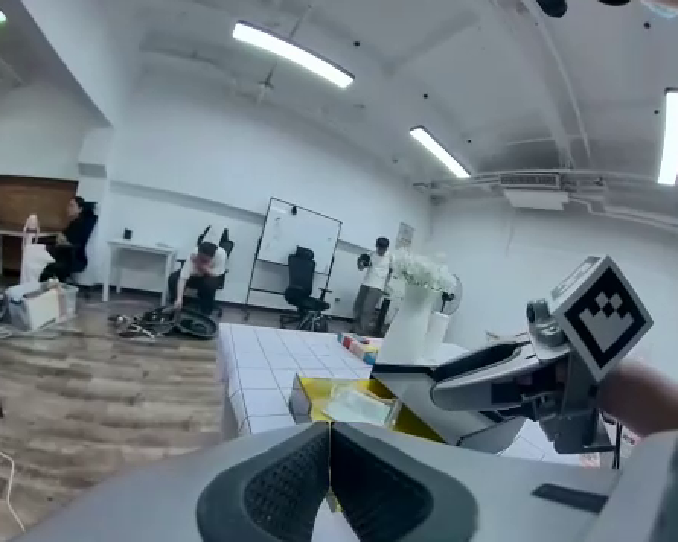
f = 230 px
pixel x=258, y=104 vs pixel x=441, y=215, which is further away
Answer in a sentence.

Of pixel x=258, y=104 and pixel x=441, y=215, the one with the larger depth is pixel x=441, y=215.

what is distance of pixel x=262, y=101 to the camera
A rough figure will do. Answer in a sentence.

Along the camera's viewing axis, pixel x=262, y=101 is 3.0 meters out.

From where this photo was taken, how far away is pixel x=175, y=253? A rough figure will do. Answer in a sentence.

In this image, the depth of pixel x=175, y=253 is roughly 2.7 meters.

